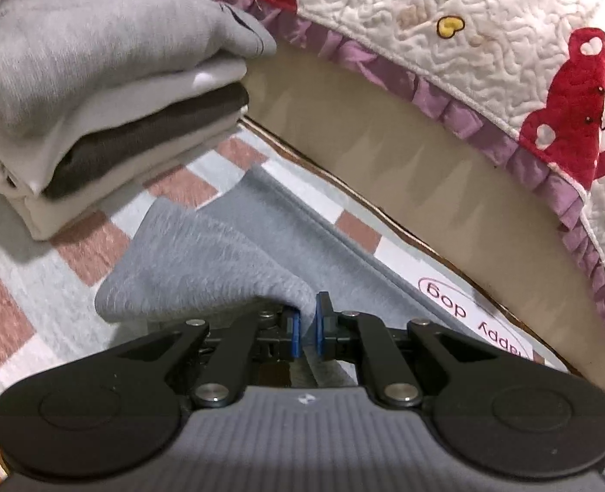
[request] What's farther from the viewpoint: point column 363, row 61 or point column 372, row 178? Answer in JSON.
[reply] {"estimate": "point column 372, row 178"}
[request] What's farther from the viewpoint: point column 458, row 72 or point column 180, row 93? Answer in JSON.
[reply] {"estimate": "point column 458, row 72"}
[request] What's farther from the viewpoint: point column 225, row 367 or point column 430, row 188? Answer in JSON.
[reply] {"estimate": "point column 430, row 188"}
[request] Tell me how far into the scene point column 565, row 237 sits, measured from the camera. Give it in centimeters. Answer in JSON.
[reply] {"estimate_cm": 39.4}
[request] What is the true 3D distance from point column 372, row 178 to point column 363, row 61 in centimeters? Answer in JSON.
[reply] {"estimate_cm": 19.7}
